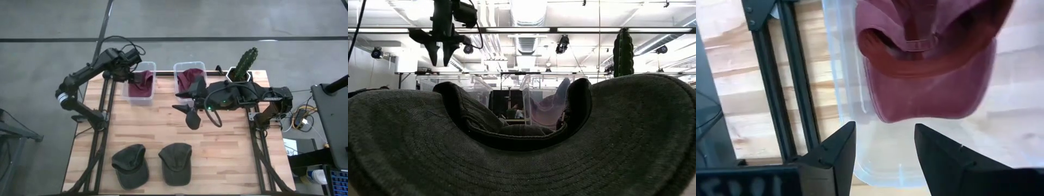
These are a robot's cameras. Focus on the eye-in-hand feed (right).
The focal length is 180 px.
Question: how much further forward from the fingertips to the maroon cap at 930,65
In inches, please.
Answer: 6 in along the approach axis.

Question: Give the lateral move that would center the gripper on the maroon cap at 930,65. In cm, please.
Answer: Looks like 7 cm to the right.

